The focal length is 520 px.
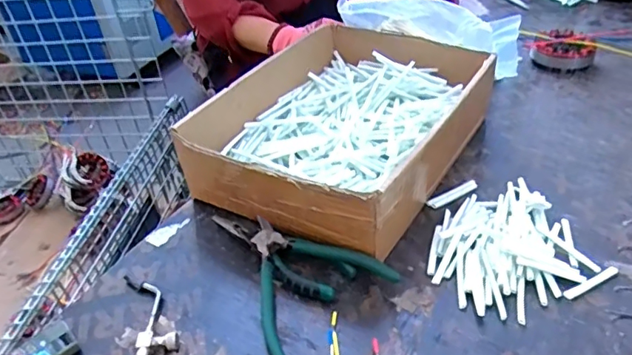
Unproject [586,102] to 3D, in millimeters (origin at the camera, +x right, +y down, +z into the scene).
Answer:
(352, -98, 675)

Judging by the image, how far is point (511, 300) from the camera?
1.419ft

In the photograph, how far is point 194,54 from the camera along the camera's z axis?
3.700 feet

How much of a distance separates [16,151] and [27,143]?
0.129 feet

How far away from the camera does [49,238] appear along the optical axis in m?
1.211

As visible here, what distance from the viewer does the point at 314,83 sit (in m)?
0.679

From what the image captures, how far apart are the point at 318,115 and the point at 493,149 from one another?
213mm

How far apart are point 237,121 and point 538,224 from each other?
33.6 cm

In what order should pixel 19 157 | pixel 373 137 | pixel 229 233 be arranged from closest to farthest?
1. pixel 229 233
2. pixel 373 137
3. pixel 19 157

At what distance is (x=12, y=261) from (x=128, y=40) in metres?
0.550

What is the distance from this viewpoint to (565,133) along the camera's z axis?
0.623 meters

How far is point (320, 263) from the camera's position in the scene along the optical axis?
1.595 ft

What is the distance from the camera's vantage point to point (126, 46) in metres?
1.133

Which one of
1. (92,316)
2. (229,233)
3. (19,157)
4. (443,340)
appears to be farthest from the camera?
(19,157)

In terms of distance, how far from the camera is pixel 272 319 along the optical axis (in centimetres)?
43.6

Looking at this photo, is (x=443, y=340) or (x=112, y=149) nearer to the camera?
(x=443, y=340)

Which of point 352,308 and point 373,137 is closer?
point 352,308

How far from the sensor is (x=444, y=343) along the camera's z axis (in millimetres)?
409

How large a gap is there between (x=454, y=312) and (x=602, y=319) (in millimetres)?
115

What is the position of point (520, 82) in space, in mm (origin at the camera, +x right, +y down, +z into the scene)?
(289, -135, 732)

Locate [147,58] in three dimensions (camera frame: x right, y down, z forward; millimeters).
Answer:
(-384, -273, 1182)

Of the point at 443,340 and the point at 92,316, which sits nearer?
the point at 443,340

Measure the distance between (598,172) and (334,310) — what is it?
0.337 metres
